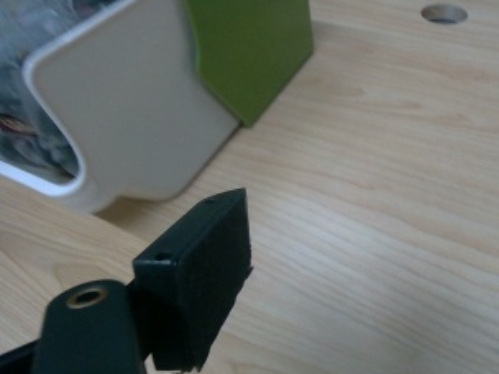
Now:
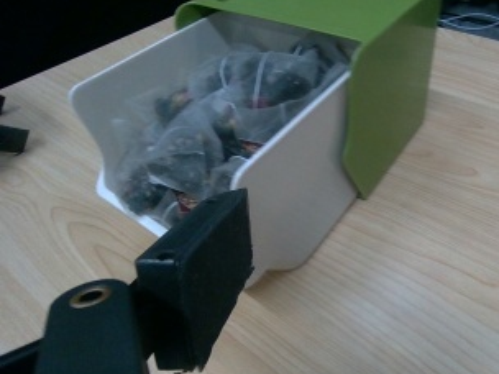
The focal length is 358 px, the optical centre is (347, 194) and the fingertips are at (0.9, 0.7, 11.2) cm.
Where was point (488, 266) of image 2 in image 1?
[368, 172]
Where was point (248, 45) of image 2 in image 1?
out of view
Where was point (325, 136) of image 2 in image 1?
[171, 43]
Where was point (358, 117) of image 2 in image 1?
[207, 24]
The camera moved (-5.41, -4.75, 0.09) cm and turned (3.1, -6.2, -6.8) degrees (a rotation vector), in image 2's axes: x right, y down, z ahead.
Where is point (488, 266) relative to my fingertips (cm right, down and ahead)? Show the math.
In image 1: (368, 172)
Lens distortion: small
With the camera's turn undone = (368, 172) rotated by (-3.1, 6.2, 6.8) degrees = (408, 196)
Parallax in x = 408 − 488 = -80 px
Pixels from centre = 408 − 347 = 61 px
Depth = (focal length × move right − pixels from centre × move ahead) / parallax = (358 × (-5.41) − 61 × 0.09) / (-80) = (-1936.78 − 5.49) / (-80) = -1942.27 / (-80) = 24.3 cm
Right of the camera = (x − centre x) × depth / focal length = (488 − 347) × 24.3 / 358 = 9.6 cm
Down from the camera = (y − centre y) × depth / focal length = (266 − 194) × 24.3 / 358 = 4.9 cm
Offset = (right, down, depth) − fingertips = (9.6, 4.9, 24.3) − (0.9, 0.7, 11.2) = (8.7, 4.2, 13.1) cm
Would closing now pinch that exact spot? no
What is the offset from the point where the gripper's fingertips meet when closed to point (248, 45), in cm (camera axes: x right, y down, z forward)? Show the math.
In image 1: out of view, so can't triangulate
Estimated depth ≈ 26.5 cm
Right of the camera ≈ -7.4 cm
Down from the camera ≈ -11.2 cm
Offset = (right, down, depth) − fingertips = (-7.4, -11.2, 26.5) − (0.9, 0.7, 11.2) = (-8.3, -11.9, 15.3) cm
Would closing now pinch that exact spot? no
